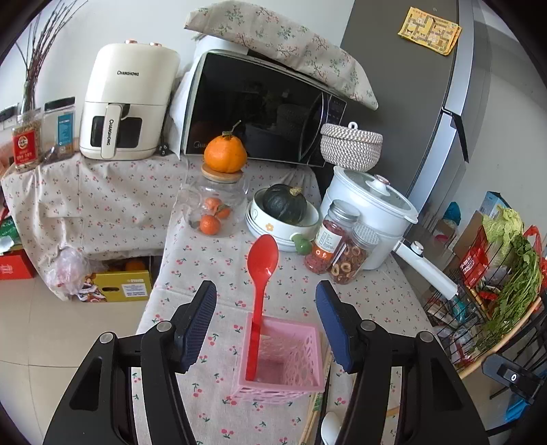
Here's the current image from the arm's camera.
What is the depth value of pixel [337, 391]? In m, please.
0.222 m
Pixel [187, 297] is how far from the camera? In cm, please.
28.9 cm
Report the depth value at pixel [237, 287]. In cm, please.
33.6 cm
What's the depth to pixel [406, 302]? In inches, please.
16.2 in
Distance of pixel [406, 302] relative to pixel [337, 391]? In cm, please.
31.1 cm
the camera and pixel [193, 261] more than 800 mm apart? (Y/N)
N
